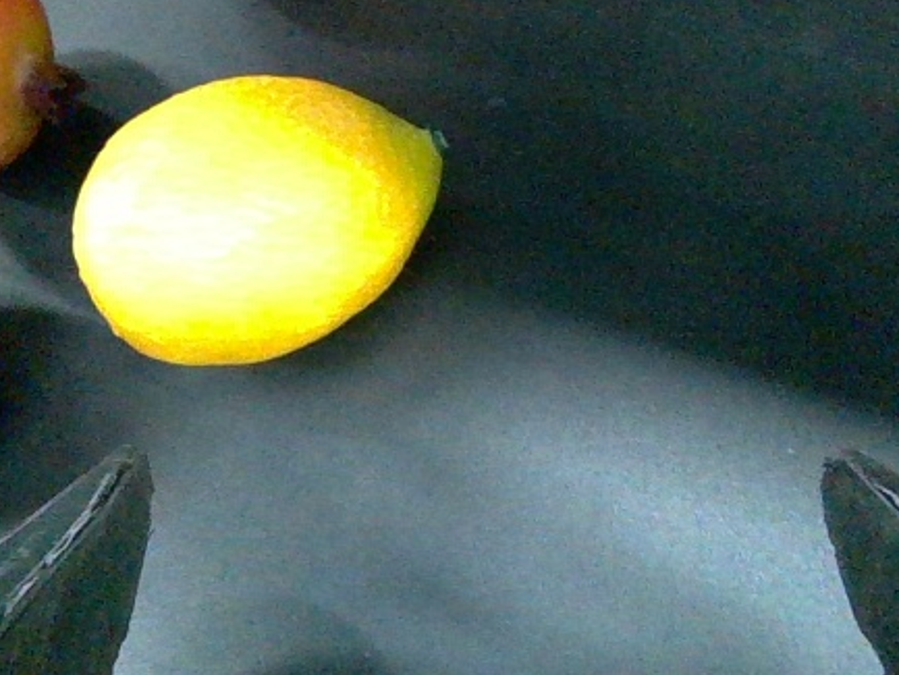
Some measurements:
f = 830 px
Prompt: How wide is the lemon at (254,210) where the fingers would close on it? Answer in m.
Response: 0.069 m.

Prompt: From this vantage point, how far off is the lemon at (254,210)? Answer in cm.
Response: 16.7 cm.

